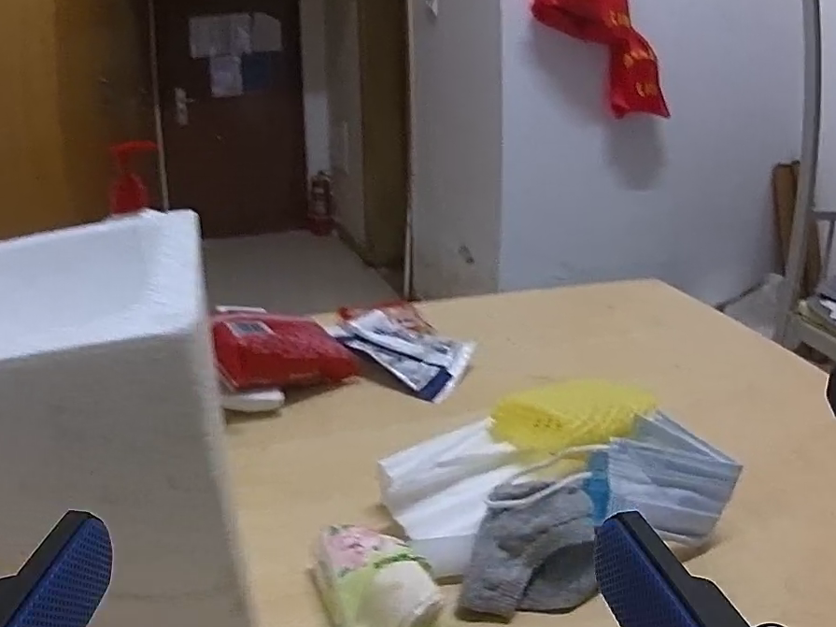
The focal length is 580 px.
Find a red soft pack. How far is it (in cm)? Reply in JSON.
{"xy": [256, 349], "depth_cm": 39.9}
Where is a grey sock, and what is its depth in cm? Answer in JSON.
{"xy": [531, 555], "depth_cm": 24.3}
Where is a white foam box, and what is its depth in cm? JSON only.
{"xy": [7, 387], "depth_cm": 14.0}
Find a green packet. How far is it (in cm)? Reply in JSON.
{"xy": [381, 597], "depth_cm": 21.9}
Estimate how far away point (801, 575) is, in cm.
22.4
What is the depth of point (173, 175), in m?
3.807
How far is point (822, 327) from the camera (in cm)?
118.1
